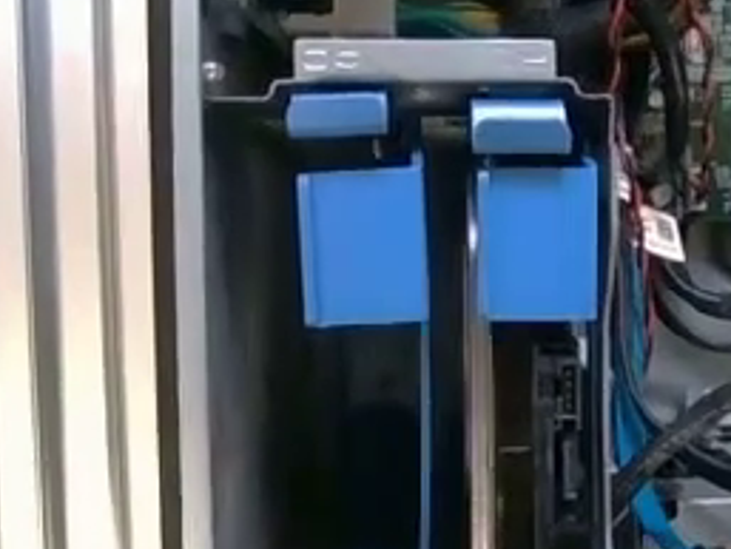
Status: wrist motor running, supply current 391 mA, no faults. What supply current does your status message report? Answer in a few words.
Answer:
391 mA
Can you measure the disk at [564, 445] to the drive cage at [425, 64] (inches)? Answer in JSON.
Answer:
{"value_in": 2.8}
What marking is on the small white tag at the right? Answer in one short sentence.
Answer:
The tag has a dark square code printed on it.
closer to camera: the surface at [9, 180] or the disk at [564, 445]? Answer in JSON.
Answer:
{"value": "disk at [564, 445]"}
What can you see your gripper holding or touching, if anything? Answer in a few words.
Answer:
Nothing that can be seen
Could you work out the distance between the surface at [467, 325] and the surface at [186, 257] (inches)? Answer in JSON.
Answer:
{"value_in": 2.0}
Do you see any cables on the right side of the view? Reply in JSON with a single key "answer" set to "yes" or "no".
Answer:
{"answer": "yes"}
